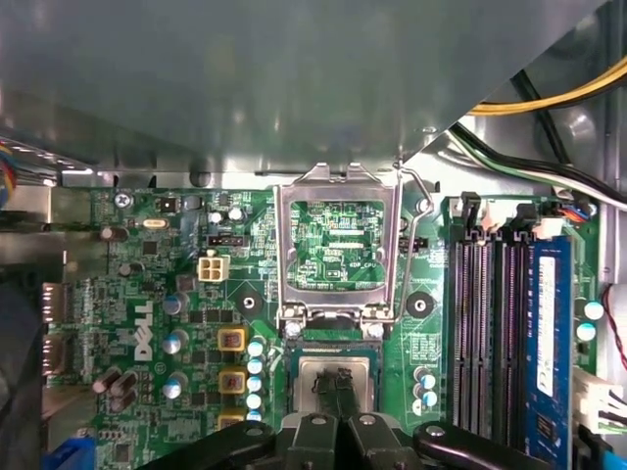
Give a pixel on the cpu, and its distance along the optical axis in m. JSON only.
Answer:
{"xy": [312, 382], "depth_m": 0.164}

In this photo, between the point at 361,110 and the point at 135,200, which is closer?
the point at 361,110

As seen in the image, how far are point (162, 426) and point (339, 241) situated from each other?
0.373 feet

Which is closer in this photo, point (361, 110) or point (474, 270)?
point (361, 110)

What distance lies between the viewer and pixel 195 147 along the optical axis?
12.9 cm

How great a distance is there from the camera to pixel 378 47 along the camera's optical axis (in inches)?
2.35

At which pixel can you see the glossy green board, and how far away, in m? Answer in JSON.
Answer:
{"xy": [147, 246], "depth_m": 0.170}

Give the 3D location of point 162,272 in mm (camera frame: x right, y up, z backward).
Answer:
(-67, -14, -171)

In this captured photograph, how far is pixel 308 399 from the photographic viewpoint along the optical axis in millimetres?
163

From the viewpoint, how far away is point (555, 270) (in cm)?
14.6

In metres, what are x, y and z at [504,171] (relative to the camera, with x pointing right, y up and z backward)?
(0.082, 0.030, -0.167)

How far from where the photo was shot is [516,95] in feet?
0.60

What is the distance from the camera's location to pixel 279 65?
0.07 meters

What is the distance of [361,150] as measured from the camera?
12.9 centimetres

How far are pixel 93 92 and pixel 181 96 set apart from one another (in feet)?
0.06

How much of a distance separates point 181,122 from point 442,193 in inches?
4.87

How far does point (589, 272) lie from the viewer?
17.2 centimetres

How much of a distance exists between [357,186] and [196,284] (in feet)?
0.27

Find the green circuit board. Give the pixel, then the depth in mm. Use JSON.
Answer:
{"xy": [108, 284], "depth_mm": 170}

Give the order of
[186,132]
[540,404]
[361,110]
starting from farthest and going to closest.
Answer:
1. [540,404]
2. [186,132]
3. [361,110]
